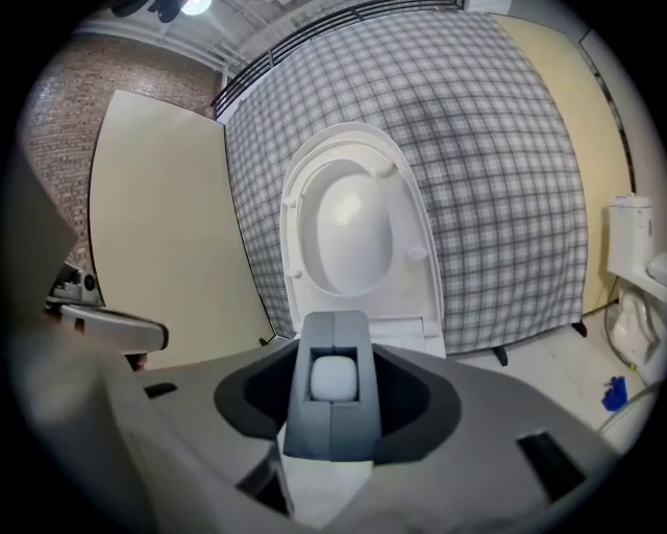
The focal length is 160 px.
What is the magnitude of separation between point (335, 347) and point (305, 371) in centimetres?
2.0

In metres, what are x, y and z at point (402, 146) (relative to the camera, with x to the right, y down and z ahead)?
(0.237, -0.418, 0.450)

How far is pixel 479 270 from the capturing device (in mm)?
457

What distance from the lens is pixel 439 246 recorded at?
0.499 m

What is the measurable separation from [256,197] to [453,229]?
98.6 cm

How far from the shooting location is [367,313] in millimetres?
349

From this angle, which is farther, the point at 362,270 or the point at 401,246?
the point at 362,270

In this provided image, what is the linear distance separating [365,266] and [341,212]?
0.509 feet

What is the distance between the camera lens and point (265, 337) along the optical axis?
1053 mm

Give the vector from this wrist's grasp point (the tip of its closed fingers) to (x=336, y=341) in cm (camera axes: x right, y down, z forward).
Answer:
(0.7, -1.2, -2.7)

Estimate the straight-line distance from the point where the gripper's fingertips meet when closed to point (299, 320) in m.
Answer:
0.365

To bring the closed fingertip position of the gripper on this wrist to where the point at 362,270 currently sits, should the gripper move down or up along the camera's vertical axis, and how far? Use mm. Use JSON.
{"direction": "up", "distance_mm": 40}

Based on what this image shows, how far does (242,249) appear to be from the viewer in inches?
39.95

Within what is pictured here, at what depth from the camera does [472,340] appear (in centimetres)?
51.3

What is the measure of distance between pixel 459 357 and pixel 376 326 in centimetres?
60.9

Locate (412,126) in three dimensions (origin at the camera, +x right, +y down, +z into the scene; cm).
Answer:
(27.2, -49.0, 41.5)

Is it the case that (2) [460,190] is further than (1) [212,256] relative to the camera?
No

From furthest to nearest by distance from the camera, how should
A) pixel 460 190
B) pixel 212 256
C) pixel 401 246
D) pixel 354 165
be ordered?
pixel 212 256, pixel 460 190, pixel 354 165, pixel 401 246

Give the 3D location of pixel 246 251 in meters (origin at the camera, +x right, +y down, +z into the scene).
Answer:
(-0.637, -0.096, 1.038)

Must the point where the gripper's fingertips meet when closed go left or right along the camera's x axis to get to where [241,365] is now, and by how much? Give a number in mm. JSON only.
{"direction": "left", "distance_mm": 33}

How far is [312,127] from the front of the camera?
0.550m

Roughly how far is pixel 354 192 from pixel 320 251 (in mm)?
184

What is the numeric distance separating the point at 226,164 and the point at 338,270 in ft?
3.983

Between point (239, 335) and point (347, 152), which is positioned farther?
point (239, 335)

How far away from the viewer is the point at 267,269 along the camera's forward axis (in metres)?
0.949

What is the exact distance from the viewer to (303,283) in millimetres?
413

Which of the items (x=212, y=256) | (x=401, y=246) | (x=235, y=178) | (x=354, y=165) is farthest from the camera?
(x=235, y=178)
